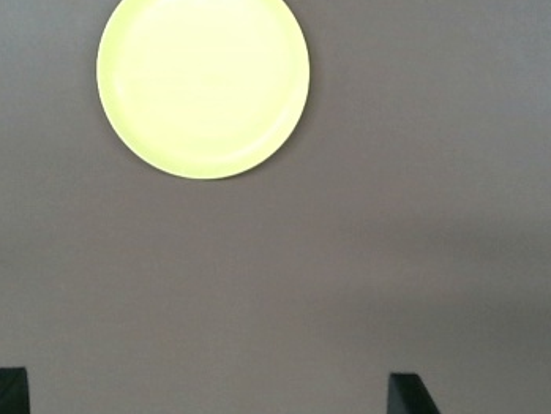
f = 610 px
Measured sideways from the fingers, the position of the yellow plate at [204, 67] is 3 centimetres left.
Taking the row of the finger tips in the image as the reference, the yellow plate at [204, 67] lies above it.
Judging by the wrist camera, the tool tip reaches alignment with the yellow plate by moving up.
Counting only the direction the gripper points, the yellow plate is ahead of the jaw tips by 39 centimetres.
